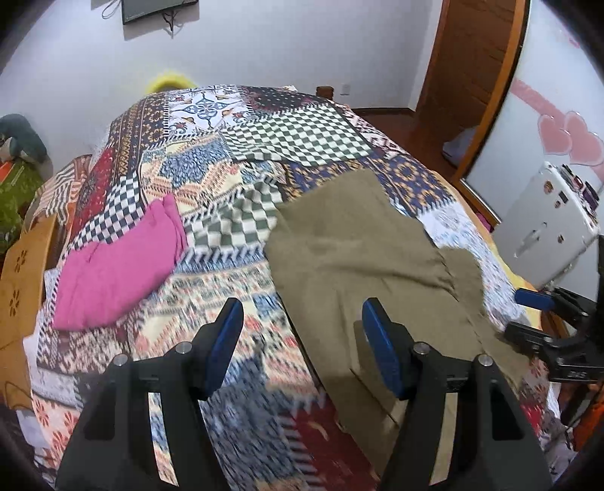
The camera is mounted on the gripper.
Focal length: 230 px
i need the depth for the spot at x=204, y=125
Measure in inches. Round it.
approximately 17 in
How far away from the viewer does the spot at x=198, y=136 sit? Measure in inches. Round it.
approximately 16 in
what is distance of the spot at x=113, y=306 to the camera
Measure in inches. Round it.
approximately 8 in
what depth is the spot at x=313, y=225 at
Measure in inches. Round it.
approximately 10 in
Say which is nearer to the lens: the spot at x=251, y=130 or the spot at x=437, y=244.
the spot at x=437, y=244
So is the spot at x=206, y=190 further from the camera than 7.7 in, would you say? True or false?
true
